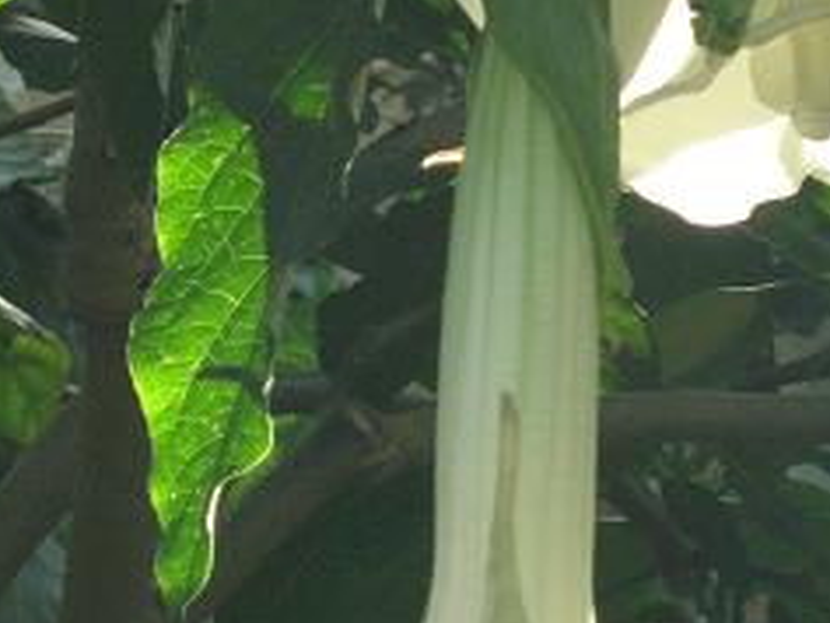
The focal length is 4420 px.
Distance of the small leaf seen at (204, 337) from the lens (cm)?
102.7

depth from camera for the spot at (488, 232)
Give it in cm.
92.4

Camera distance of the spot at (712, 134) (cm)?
100.8

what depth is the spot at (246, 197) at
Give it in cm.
103.9

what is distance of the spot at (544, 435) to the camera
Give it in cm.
91.4

